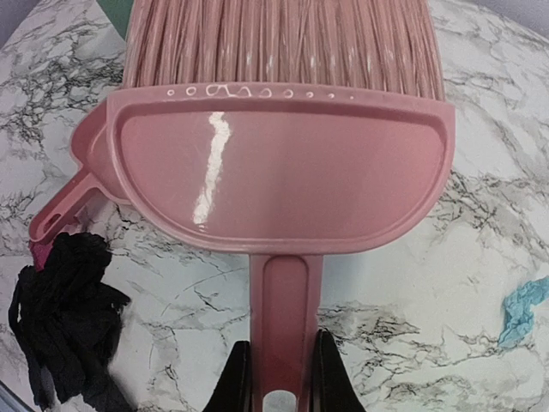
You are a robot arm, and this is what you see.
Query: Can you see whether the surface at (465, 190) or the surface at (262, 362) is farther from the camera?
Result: The surface at (465, 190) sits farther back.
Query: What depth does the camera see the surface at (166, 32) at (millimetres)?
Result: Roughly 89 millimeters from the viewpoint.
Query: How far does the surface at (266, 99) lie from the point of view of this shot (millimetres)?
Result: 84 millimeters from the camera.
